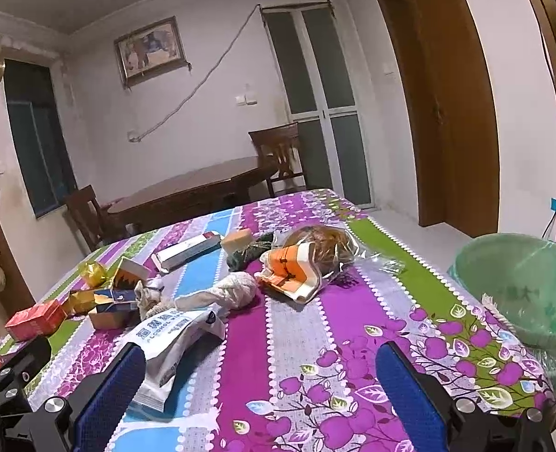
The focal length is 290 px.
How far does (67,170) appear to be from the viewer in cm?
210.7

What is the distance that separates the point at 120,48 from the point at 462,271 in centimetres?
293.2

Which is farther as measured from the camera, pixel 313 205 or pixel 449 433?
pixel 313 205

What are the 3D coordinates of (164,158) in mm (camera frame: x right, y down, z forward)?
(-997, -627, 2389)

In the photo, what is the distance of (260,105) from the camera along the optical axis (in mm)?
2368

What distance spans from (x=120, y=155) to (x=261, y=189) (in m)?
1.36

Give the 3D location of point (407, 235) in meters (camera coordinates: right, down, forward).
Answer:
(1.017, 0.048, 2.097)

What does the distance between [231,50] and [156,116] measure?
893 millimetres

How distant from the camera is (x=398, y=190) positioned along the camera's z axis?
8.137ft

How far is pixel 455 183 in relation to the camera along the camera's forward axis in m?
1.89

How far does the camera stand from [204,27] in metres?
2.08

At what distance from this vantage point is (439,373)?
0.571 feet

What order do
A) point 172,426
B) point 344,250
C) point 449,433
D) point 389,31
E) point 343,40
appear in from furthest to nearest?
point 343,40, point 389,31, point 344,250, point 172,426, point 449,433

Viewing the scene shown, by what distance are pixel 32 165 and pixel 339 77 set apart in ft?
8.85

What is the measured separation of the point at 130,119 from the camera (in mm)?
2247

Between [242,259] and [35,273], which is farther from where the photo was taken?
[35,273]

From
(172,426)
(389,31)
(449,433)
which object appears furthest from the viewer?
(389,31)

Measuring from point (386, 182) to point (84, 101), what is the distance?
119.39 inches

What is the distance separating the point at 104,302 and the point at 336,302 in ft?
0.93

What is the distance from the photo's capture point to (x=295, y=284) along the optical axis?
0.34 m

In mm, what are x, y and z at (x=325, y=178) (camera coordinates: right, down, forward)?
(456, -460, 2694)

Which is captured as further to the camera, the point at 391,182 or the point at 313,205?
the point at 391,182

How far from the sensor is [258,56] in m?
2.23
